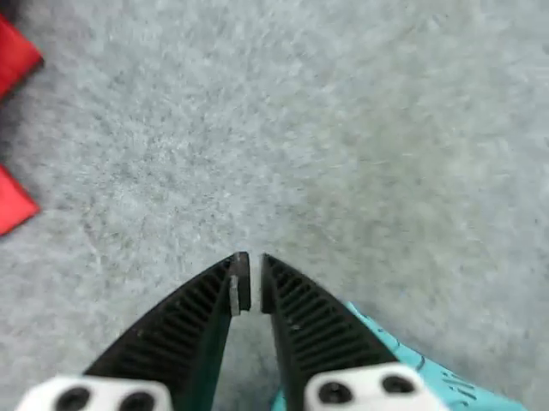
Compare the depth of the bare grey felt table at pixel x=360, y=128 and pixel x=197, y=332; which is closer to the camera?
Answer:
Pixel x=197, y=332
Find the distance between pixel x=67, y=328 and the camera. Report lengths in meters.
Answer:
Roughly 0.193 meters
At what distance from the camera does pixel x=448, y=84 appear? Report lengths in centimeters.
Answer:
Roughly 23.7 centimeters
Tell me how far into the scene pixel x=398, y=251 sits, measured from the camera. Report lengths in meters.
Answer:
Roughly 0.239 meters
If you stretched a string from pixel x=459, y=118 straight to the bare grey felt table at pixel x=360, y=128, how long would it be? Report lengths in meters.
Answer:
Roughly 0.064 meters
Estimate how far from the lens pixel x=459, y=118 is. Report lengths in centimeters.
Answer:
Roughly 24.0 centimeters
